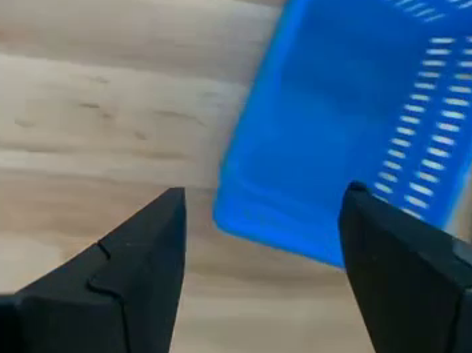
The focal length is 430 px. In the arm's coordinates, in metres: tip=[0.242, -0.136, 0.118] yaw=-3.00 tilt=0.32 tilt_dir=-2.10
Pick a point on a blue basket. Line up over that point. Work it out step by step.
Blue basket: at (396, 49)
Spot straight below the gripper: (199, 136)
Error right in the image: about 0.122 m
Error up in the image: about 0.050 m
Image right, in the arm's axes = (cos(yaw), sin(yaw)) = (cos(-3.00), sin(-3.00)) = (-0.990, -0.141)
Image up, in the arm's axes = (-sin(yaw), cos(yaw)) = (0.141, -0.990)
Move = error right * image right + error up * image up = 0.122 * (-0.990, -0.141) + 0.050 * (0.141, -0.990) = (-0.114, -0.067) m
New position = tip + move = (0.242, -0.136) + (-0.114, -0.067) = (0.128, -0.203) m
Length of the move = sqrt((-0.114)^2 + (-0.067)^2) = 0.132 m
Already lined up (within 0.02 m)? 0.132 >= 0.02, so no
